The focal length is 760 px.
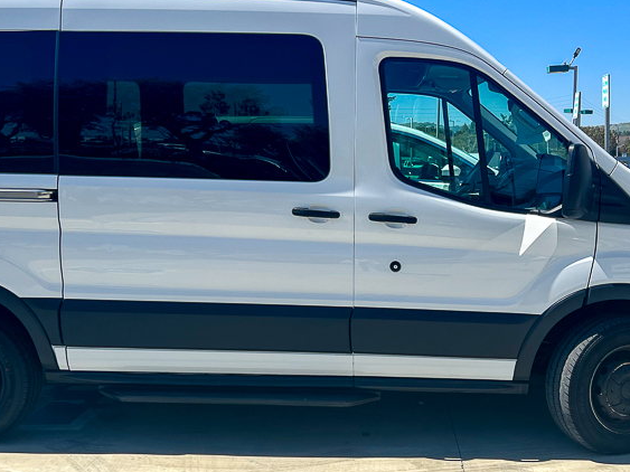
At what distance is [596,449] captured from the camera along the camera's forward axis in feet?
14.2

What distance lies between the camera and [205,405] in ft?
17.3

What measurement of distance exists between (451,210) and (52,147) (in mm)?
2202

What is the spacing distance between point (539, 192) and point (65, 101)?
2.64m

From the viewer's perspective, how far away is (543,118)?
13.4 feet

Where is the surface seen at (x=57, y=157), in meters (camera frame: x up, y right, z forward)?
(0.43, -1.41, 4.15)

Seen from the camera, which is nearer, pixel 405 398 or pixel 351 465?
pixel 351 465

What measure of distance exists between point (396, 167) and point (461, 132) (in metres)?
0.40

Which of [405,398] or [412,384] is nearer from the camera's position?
[412,384]

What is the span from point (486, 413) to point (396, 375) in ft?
3.65

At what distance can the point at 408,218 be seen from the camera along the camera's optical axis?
4076 millimetres

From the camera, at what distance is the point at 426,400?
535cm

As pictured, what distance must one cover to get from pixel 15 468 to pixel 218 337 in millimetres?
1286

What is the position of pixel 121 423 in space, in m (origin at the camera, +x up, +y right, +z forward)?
(-1.17, -1.21, 4.85)

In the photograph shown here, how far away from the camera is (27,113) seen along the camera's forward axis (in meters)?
4.17

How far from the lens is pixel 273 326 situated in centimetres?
420

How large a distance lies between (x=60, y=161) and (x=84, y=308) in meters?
0.82

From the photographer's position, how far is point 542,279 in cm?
415

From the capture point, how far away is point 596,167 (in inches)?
159

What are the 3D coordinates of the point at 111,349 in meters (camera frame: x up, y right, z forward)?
(-0.63, -1.14, 4.31)

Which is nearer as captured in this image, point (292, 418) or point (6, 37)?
point (6, 37)
